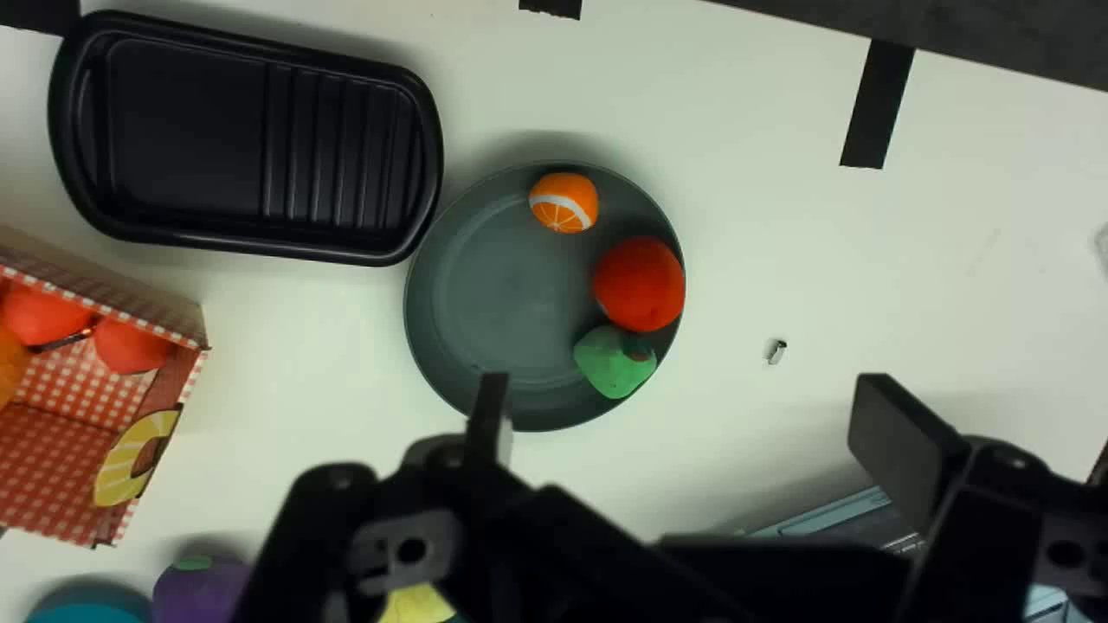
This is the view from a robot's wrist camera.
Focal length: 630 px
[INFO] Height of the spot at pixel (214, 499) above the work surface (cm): 0.0
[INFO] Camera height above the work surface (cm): 52.5
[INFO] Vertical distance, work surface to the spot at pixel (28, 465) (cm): 5.7
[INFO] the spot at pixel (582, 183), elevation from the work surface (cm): 4.9
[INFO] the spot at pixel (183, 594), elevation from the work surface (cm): 5.2
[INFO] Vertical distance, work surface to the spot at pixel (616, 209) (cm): 2.0
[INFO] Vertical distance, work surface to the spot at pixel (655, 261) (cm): 6.4
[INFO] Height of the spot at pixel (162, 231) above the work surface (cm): 2.5
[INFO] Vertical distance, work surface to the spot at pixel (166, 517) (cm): 0.0
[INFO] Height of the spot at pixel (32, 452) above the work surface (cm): 4.6
